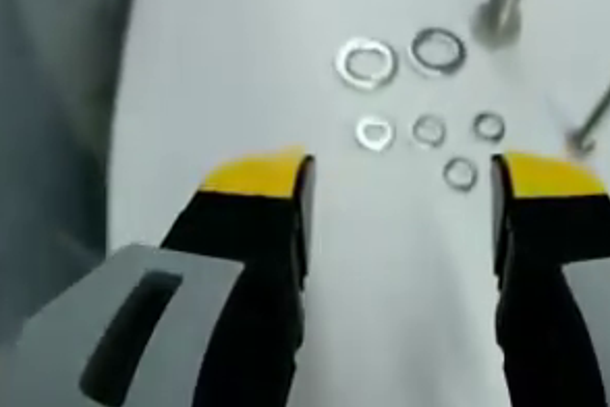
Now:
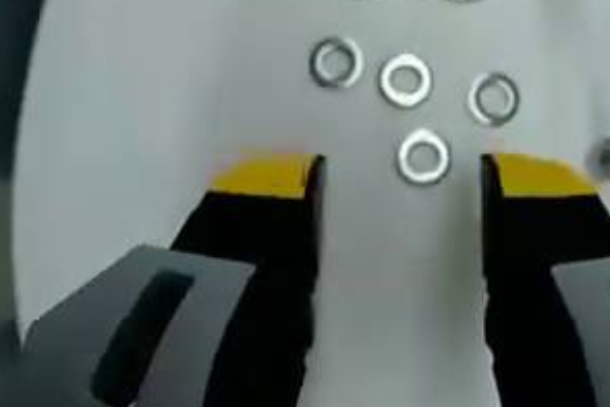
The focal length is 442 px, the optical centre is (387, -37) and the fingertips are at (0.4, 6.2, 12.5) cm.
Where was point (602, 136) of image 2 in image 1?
[568, 131]
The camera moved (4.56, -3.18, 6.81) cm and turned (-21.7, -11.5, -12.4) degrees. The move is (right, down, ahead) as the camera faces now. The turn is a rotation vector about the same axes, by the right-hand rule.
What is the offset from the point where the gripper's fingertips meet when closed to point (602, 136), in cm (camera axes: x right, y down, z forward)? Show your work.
In image 1: (568, 131)
Lens distortion: large, but it mostly cancels out here
Corrected for the turn = (568, 131) rotated by (21.7, 11.5, 12.4) degrees = (636, 8)
Shift in y = 8 − 136 = -128 px
Pixels from centre = 8 − (-37) = 45 px
Depth = (focal length × move down − pixels from centre × move ahead) / shift = (442 × (-3.18) − 45 × 6.81) / (-128) = (-1405.56 − 306.45) / (-128) = -1712.01 / (-128) = 13.4 cm
Right of the camera ≈ 7.6 cm
Down from the camera ≈ 6.1 cm
From the fingertips = (right, down, depth) − fingertips = (7.6, 6.1, 13.4) − (0.4, 6.2, 12.5) = (7.2, -0.1, 0.9) cm
Would closing now pinch that exact spot? no
